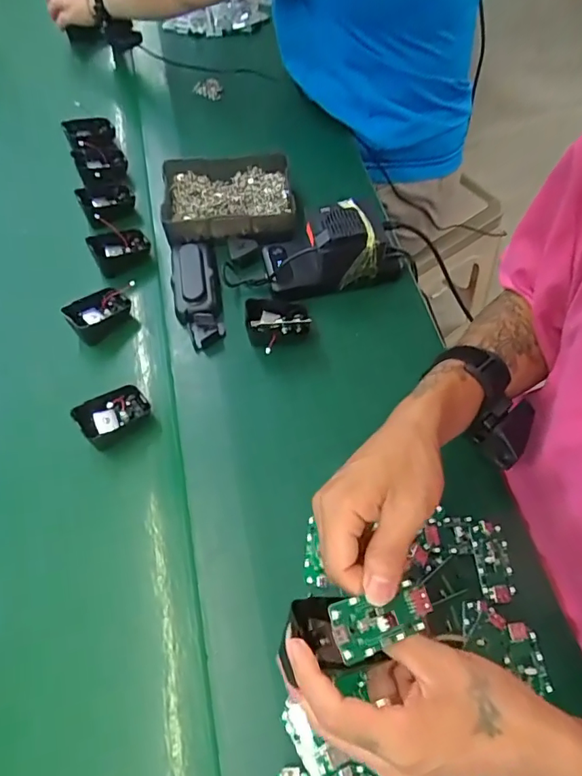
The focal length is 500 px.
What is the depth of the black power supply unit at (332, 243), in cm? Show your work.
Opposite edges: (265, 269), (386, 235)
True span ~ 14.2 cm
Span in the image = sqrt((386 - 265)**2 + (269 - 235)**2) = 126 px
Distance = focal length * true span / span in the image = 500 * 14.2 / 126 = 56.3 cm
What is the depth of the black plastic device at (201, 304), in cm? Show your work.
Opposite edges: (189, 243), (205, 349)
True span ~ 12.3 cm
Span in the image = sqrt((205 - 189)**2 + (349 - 243)**2) = 107 px
Distance = focal length * true span / span in the image = 500 * 12.3 / 107 = 57.5 cm
